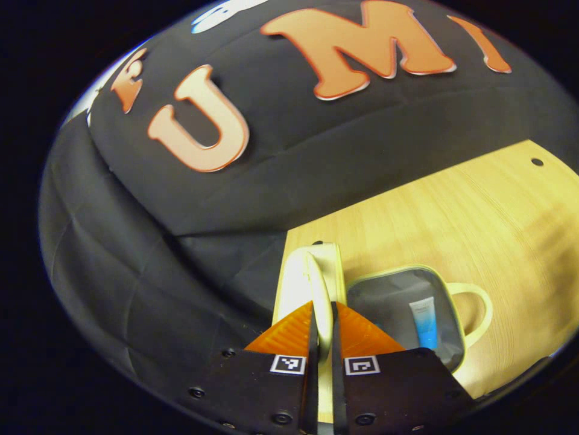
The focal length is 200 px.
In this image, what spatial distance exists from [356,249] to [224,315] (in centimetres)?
68.3

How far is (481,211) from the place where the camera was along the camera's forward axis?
1.079 ft

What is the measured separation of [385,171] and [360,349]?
538 millimetres

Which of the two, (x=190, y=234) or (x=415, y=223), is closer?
(x=415, y=223)

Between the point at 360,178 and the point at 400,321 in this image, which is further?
the point at 360,178

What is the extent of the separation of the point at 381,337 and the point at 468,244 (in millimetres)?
444

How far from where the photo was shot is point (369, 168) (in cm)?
49.6

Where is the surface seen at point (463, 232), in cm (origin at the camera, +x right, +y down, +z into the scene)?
(43.7, 4.1, 34.2)

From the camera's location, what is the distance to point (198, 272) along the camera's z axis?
771mm

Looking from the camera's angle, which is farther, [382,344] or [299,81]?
[299,81]

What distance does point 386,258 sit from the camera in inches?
18.02

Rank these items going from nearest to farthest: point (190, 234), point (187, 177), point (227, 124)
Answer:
point (227, 124), point (187, 177), point (190, 234)

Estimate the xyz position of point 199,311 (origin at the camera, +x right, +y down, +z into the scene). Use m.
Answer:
(-0.410, 0.443, 0.677)

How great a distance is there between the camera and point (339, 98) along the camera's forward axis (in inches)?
13.22

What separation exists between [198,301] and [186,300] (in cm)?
5.8

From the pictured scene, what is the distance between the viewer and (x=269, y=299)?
3.046 ft

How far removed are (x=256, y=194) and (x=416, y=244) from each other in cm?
49.7

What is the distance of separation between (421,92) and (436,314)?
0.558 metres

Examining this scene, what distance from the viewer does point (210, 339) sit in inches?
24.99

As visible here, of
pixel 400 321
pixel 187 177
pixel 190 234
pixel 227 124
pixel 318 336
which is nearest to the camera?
pixel 318 336

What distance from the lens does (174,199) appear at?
0.606 m

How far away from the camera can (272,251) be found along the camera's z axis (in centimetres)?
85.6

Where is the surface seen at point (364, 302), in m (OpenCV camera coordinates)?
(0.166, 0.226, 0.381)
